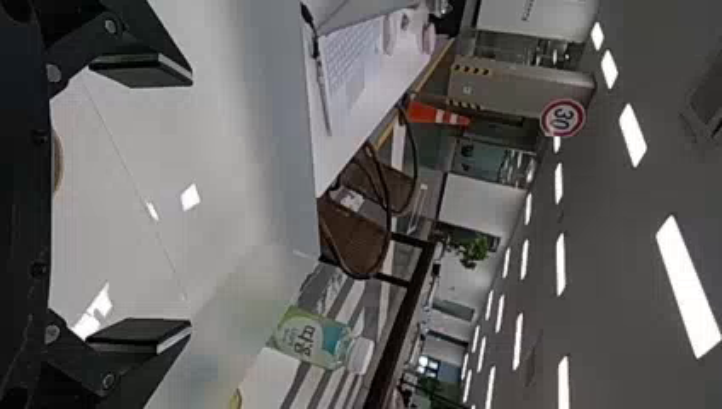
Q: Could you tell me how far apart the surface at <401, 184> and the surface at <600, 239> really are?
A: about 3.873 meters
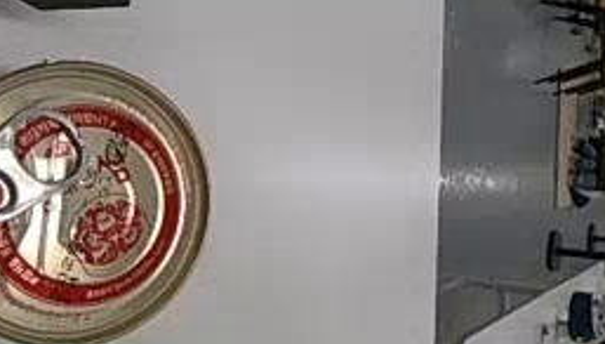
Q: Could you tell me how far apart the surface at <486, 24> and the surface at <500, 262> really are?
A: about 1.472 meters
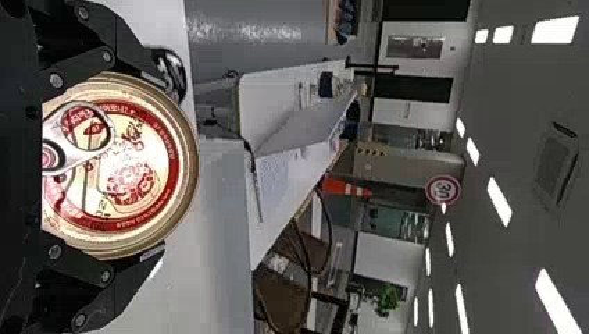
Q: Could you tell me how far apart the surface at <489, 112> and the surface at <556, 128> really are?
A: about 2.924 meters
